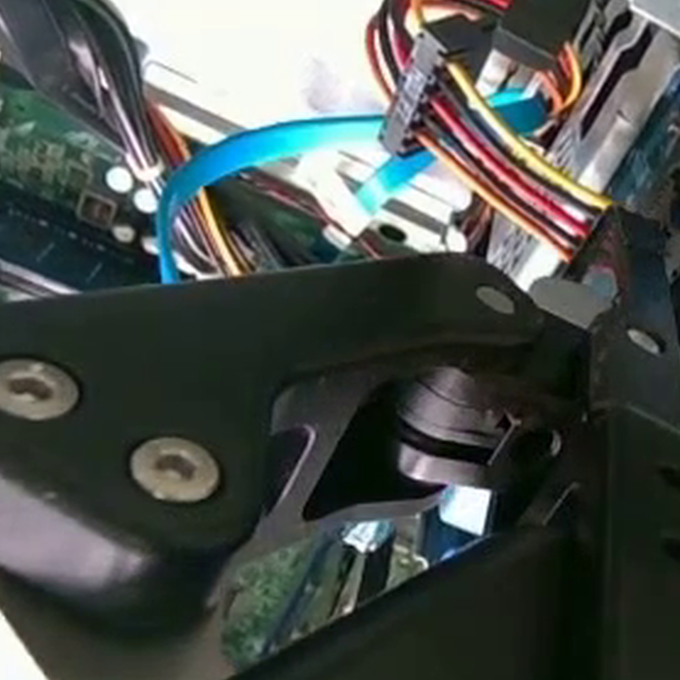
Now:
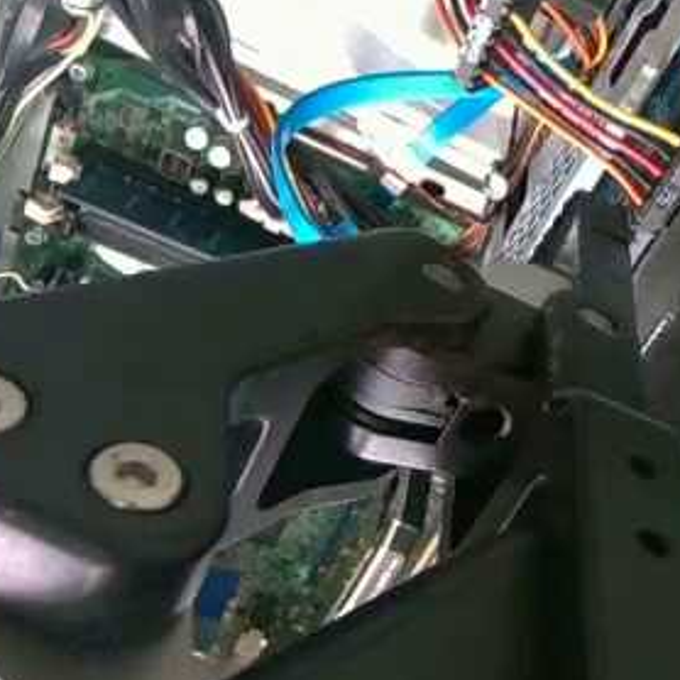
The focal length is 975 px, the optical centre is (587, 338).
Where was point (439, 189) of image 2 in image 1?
[400, 234]
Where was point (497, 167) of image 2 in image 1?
[456, 220]
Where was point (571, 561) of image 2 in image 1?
on the gripper
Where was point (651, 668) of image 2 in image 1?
on the gripper
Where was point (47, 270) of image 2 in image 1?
out of view
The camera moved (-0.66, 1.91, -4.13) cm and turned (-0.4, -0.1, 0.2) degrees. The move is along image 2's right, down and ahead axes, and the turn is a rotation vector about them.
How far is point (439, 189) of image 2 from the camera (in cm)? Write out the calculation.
In image 1: (400, 234)
Lens distortion: small
Corrected for the turn = (400, 234) rotated by (0.4, 0.1, -0.2) degrees = (401, 228)
Shift in y = 228 - 189 = 39 px
Pixels from centre = 228 - 338 = -110 px
Depth = (focal length · move down - pixels from centre · move ahead) / shift = (975 · 1.91 - (-110) · (-4.13)) / 39 = (1862.25 - 454.3) / 39 = 1407.95 / 39 = 36.1 cm
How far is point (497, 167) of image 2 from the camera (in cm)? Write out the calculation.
In image 1: (456, 220)
Lens distortion: small
Corrected for the turn = (456, 220) rotated by (0.4, 0.1, -0.2) degrees = (457, 214)
Shift in y = 214 - 167 = 47 px
Pixels from centre = 214 - 338 = -124 px
Depth = (focal length · move down - pixels from centre · move ahead) / shift = (975 · 1.91 - (-124) · (-4.13)) / 47 = (1862.25 - 512.12) / 47 = 1350.13 / 47 = 28.7 cm
